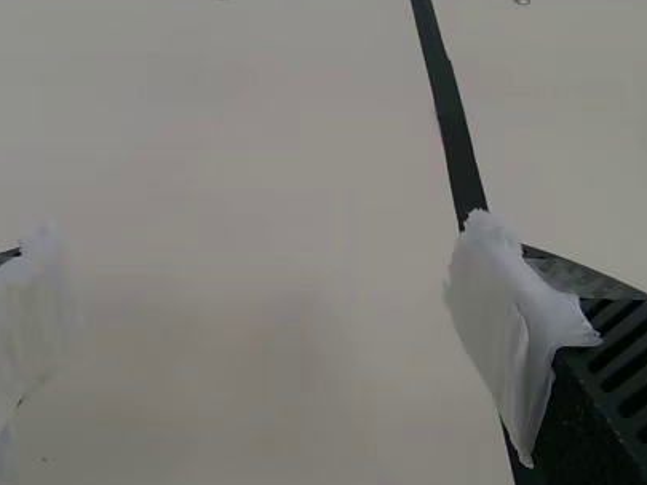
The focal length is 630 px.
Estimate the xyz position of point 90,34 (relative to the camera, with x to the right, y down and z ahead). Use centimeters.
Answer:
(-18.5, -16.5, 49.4)

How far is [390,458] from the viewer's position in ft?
0.935

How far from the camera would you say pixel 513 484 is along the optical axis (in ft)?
0.919

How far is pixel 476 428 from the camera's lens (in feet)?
0.972

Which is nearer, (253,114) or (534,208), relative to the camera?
(534,208)

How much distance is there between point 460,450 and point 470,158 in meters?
0.201

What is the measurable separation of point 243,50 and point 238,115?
79 mm

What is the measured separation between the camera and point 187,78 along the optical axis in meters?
0.460

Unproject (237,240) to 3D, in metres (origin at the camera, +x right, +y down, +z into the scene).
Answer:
(-0.050, -0.001, 0.363)

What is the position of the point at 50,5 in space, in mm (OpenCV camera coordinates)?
(-229, -199, 521)

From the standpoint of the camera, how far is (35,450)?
0.279 metres

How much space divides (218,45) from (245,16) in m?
0.046

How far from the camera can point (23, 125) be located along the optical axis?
422 millimetres

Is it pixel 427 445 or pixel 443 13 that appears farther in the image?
pixel 443 13

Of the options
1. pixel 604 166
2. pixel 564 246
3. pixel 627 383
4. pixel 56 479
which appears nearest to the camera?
pixel 627 383

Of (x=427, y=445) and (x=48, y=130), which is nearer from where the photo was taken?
(x=427, y=445)

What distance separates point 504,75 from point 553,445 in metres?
0.430

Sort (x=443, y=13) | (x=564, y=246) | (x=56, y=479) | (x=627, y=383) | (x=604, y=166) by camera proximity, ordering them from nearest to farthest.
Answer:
(x=627, y=383) < (x=56, y=479) < (x=564, y=246) < (x=604, y=166) < (x=443, y=13)

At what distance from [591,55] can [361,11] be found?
0.608ft

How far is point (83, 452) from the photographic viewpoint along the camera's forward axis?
0.918ft

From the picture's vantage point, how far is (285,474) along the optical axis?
27.8 cm

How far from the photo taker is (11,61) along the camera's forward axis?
468 mm

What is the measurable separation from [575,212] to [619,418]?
1.111 ft
